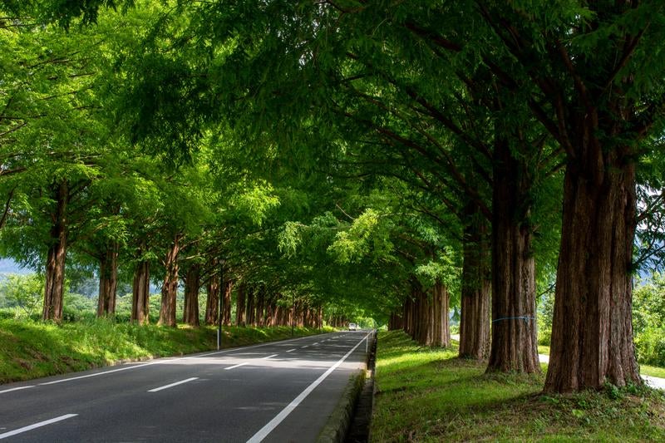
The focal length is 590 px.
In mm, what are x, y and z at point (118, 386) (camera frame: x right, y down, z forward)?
(-4703, 3635, 12961)

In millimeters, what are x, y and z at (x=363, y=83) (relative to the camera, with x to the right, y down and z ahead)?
(595, -2635, 11266)

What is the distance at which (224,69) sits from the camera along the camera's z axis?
6.57 meters

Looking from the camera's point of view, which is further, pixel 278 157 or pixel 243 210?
pixel 243 210

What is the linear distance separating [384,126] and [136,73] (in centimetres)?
503

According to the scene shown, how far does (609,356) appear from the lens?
7.27 m

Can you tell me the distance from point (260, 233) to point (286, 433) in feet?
78.8

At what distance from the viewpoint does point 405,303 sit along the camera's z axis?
2128 inches

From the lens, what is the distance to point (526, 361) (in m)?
11.2

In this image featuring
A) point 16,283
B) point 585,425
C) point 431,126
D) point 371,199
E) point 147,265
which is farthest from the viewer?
point 16,283

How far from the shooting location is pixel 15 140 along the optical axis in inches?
588

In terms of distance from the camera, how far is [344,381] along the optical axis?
15586 millimetres

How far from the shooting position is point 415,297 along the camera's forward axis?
39.4 metres

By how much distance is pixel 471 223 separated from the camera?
46.9 feet

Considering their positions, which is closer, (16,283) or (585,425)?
(585,425)

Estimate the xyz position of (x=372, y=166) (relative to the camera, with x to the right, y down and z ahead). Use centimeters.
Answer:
(89, -120, 1295)

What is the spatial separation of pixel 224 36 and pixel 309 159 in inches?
180

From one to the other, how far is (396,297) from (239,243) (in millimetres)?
24564

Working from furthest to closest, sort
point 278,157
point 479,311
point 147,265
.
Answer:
1. point 147,265
2. point 479,311
3. point 278,157

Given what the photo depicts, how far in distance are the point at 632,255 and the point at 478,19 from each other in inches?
158

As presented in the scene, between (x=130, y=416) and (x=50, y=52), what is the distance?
340 inches

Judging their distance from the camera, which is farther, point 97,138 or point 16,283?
point 16,283

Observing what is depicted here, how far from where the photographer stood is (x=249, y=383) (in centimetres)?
1427
